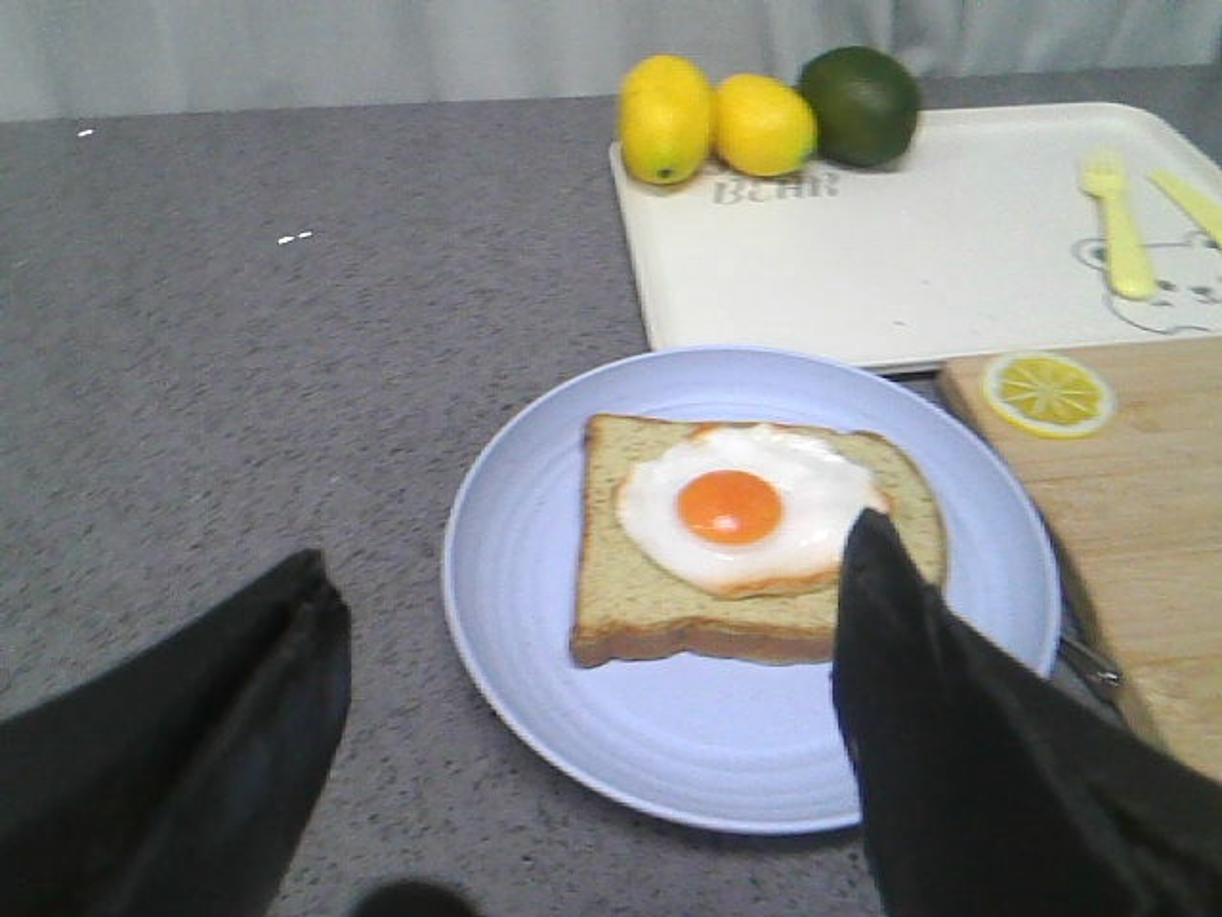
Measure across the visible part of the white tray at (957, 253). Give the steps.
Real size ≈ 33.6 cm
Opposite edges: (637, 269), (1180, 213)
Size in the image = √((1180 - 637)² + (269 - 213)²) = 546 px
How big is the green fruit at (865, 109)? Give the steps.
Real size ≈ 7.6 cm
Opposite edges: (843, 48), (885, 161)
Size in the image = √((885 - 843)² + (161 - 48)²) = 121 px
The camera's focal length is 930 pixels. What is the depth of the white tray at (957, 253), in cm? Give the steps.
Distance = focal length · real size / size in the image = 930 · 33.6 / 546 = 57.2 cm
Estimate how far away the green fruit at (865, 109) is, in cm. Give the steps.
Distance = focal length · real size / size in the image = 930 · 7.6 / 121 = 58.4 cm
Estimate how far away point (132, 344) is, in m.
0.494
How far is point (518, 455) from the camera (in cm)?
39.8
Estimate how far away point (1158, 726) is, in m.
0.311
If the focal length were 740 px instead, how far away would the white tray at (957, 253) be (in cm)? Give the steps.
Distance = focal length · real size / size in the image = 740 · 33.6 / 546 = 45.5 cm
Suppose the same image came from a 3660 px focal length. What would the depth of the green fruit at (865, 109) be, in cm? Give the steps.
Distance = focal length · real size / size in the image = 3660 · 7.6 / 121 = 229.9 cm
